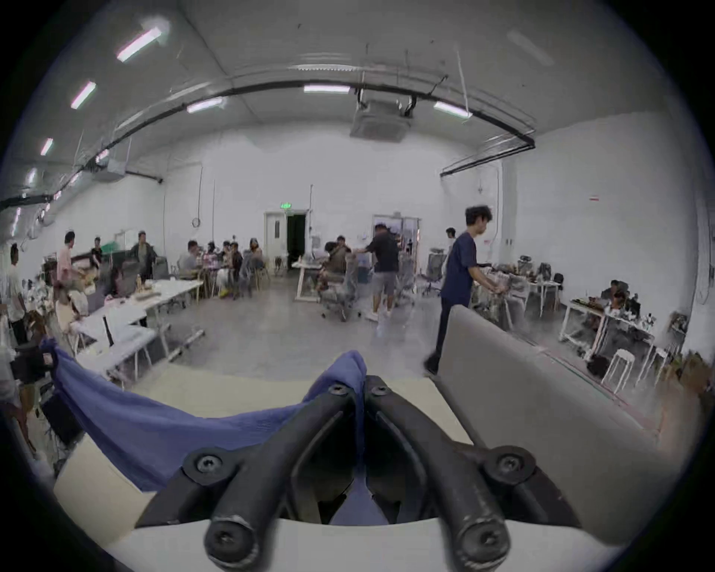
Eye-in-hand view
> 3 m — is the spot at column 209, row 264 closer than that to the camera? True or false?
false
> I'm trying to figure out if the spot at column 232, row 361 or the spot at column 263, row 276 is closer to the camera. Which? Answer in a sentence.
In the comparison between the spot at column 232, row 361 and the spot at column 263, row 276, the closer to the camera is the spot at column 232, row 361.
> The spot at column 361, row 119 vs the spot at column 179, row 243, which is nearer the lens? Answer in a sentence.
Between the spot at column 361, row 119 and the spot at column 179, row 243, the lens is nearest to the spot at column 361, row 119.
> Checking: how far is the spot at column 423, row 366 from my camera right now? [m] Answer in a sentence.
The scene depth at the spot at column 423, row 366 is 2.20 m.
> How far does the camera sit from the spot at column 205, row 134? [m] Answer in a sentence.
From the lens, the spot at column 205, row 134 is about 5.07 m away.
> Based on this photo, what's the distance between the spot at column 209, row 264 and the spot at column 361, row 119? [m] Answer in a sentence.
The spot at column 209, row 264 and the spot at column 361, row 119 sit about 4.28 m from each other.
